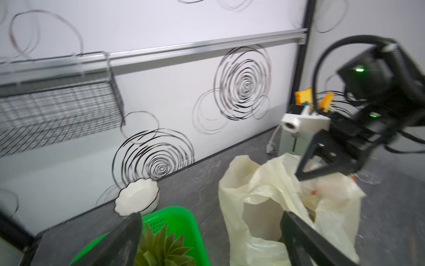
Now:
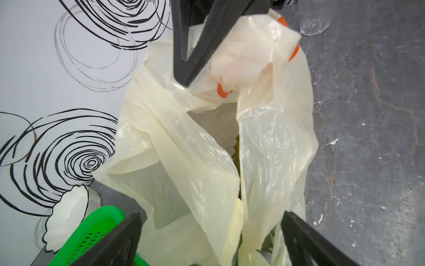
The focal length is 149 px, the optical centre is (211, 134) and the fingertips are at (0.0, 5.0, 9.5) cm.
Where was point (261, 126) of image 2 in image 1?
[329, 223]
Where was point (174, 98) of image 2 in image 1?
[292, 182]
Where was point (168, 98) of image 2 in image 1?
[287, 181]
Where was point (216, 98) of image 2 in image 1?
[308, 192]
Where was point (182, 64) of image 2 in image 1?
[301, 172]
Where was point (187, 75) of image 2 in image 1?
[303, 179]
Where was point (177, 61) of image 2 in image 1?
[299, 169]
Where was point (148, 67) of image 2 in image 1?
[283, 162]
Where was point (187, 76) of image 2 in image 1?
[303, 179]
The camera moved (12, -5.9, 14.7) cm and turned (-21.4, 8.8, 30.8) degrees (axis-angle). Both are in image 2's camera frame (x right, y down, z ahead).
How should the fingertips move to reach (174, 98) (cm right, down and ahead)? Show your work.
In image 1: (292, 182)
Lens distortion: small
With the camera's turn undone = (292, 182) rotated by (21.4, -8.8, -30.8) degrees = (263, 87)
Shift in x = 263 - 174 = 89 px
Pixels from centre = 263 - 211 = 52 px
Depth = (focal length · move right - pixels from centre · move ahead) / shift = (149 · 12 - 52 · 14.7) / 89 = (1788 - 764.4) / 89 = 1023.6 / 89 = 11.5 cm
Right of the camera ≈ -2.9 cm
Down from the camera ≈ -2.6 cm
Offset = (right, down, depth) - fingertips = (-2.9, -2.6, 11.5) - (0.0, 5.0, 9.5) = (-2.9, -7.6, 2.0) cm
Between the fingers? no
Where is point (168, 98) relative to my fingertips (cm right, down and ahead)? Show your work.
In image 1: (287, 181)
Lens distortion: small
With the camera's turn undone = (287, 181) rotated by (21.4, -8.8, -30.8) degrees = (259, 89)
Shift in x = 259 - 168 = 91 px
Pixels from centre = 259 - 211 = 48 px
Depth = (focal length · move right - pixels from centre · move ahead) / shift = (149 · 12 - 48 · 14.7) / 91 = (1788 - 705.6) / 91 = 1082.4 / 91 = 11.9 cm
Right of the camera ≈ -3.4 cm
Down from the camera ≈ -2.7 cm
Offset = (right, down, depth) - fingertips = (-3.4, -2.7, 11.9) - (0.0, 5.0, 9.5) = (-3.4, -7.7, 2.4) cm
Between the fingers? no
